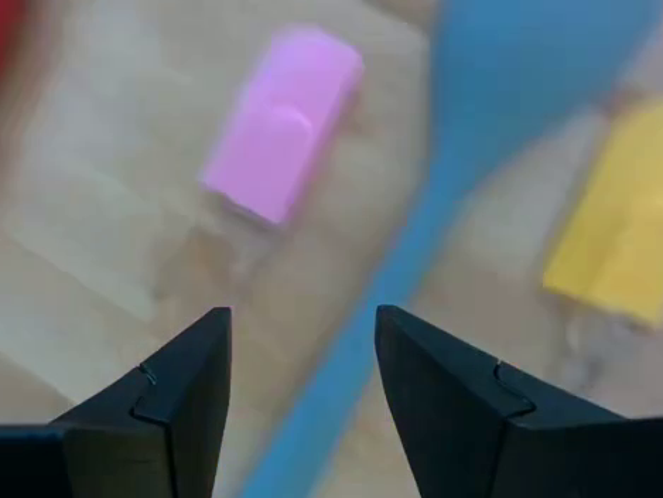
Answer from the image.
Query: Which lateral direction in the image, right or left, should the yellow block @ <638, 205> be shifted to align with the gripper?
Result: Left
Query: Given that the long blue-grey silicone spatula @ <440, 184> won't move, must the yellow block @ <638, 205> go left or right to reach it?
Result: Left
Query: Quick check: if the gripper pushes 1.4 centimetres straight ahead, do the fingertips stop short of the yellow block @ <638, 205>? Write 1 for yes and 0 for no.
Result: 1
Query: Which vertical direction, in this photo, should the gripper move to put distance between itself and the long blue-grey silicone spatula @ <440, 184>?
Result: Down
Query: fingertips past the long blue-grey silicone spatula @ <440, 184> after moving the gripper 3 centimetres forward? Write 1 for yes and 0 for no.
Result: 0
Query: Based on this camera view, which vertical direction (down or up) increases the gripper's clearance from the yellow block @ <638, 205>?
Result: Down
